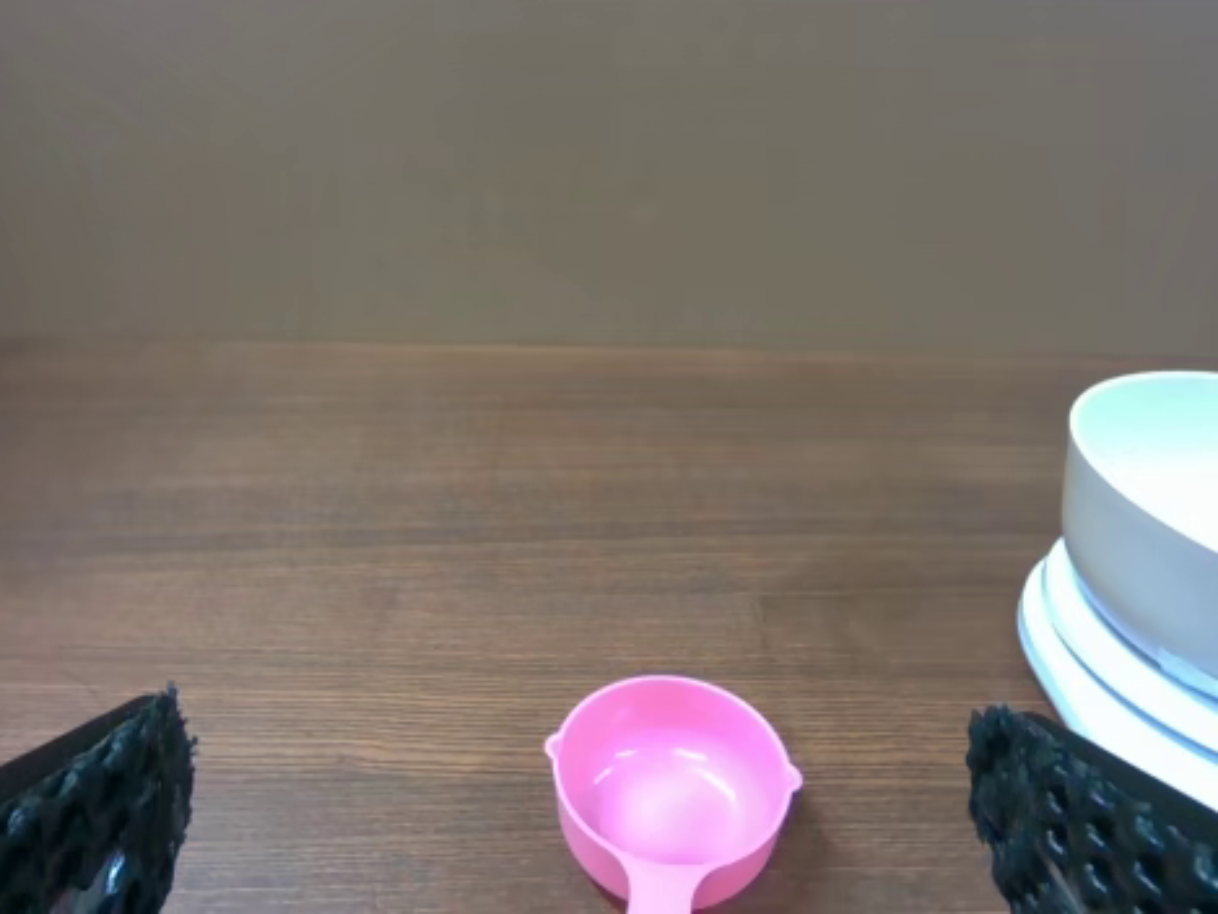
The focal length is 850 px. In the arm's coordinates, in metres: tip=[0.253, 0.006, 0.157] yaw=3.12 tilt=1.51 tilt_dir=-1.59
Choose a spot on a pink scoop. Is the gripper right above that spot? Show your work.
Pink scoop: pixel (663, 785)
Where the gripper would land: below the picture
Offset right in the picture ≈ 0.023 m
Offset up in the picture ≈ 0.128 m
Picture right, in the arm's axes = (cos(yaw), sin(yaw)) = (cos(3.12), sin(3.12)) = (-1.000, 0.022)
Picture up, in the arm's axes = (-sin(yaw), cos(yaw)) = (-0.022, -1.000)
Move = offset right × picture right + offset up × picture up = 0.023 × (-1.000, 0.022) + 0.128 × (-0.022, -1.000) = (-0.026, -0.127) m
Target = tip + move = (0.253, 0.006) + (-0.026, -0.127) = (0.227, -0.121) m
Distance to move = √((-0.026)² + (-0.127)²) = 0.130 m
Lined up (within 0.02 m)? 0.130 ≥ 0.02, so no
